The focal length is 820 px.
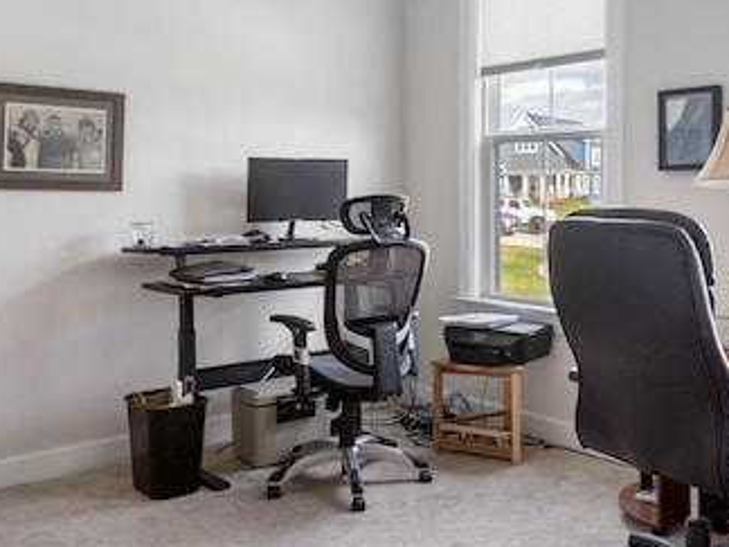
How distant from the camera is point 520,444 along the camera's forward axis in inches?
154

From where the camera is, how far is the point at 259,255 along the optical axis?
4419mm

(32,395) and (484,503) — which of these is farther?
(32,395)

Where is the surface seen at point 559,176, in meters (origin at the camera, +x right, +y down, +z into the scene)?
(1.00, -0.50, 4.08)

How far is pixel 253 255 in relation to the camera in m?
4.41

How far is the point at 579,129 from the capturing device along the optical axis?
3947 millimetres

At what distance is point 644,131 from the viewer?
353 centimetres

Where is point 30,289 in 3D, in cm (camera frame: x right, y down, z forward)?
(-142, 6, 383)

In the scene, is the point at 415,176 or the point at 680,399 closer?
the point at 680,399

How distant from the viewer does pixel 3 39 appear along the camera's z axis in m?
3.70

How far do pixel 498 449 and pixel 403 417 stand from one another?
80 centimetres

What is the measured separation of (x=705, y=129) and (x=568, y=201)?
930 millimetres

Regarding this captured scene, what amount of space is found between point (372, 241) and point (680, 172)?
53.8 inches

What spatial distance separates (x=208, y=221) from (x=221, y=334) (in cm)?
58

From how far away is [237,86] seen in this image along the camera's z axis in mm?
4322

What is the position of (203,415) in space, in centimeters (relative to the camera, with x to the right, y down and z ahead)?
(-65, 59, 361)

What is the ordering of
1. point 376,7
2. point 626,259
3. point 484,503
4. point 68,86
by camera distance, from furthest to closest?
point 376,7
point 68,86
point 484,503
point 626,259

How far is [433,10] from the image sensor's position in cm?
467

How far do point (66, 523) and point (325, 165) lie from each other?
199 centimetres

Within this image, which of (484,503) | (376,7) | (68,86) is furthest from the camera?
(376,7)

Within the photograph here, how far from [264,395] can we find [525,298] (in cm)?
143

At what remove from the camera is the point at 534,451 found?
3.92 metres
